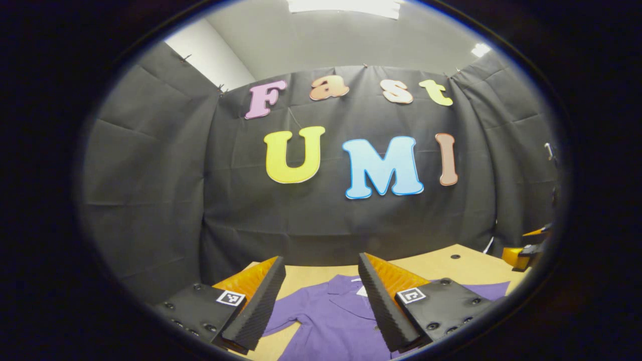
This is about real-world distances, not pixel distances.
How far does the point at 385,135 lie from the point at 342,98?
1.315 ft

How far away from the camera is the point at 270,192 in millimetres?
866

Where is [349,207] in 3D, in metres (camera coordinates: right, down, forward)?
(0.142, 0.129, 0.781)

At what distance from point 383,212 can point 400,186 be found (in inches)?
6.73

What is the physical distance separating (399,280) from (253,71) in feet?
12.853

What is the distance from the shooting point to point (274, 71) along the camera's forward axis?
2.439 meters

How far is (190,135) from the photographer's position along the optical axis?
33.29 inches

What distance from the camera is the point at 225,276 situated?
34.08 inches

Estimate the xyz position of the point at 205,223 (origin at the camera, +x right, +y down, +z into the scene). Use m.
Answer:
(-0.826, 0.321, 0.904)

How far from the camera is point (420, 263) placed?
58.7cm

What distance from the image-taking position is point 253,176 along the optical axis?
0.902 m

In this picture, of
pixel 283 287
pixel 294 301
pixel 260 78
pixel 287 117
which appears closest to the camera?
pixel 294 301

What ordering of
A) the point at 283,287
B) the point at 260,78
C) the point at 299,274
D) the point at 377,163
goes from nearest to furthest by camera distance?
1. the point at 283,287
2. the point at 299,274
3. the point at 377,163
4. the point at 260,78

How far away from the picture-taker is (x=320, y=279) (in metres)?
0.582

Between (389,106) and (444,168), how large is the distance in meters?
0.537

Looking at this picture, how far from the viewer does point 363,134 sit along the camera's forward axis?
827mm

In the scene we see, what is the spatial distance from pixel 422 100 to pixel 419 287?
120.5cm

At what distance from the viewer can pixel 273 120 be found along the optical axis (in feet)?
3.145

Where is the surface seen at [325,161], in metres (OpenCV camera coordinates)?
(0.025, -0.137, 0.842)

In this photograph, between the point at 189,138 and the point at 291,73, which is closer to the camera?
the point at 189,138

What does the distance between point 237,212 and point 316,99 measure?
97.6 cm

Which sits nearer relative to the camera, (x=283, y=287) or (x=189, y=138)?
(x=283, y=287)

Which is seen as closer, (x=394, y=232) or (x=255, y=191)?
(x=394, y=232)
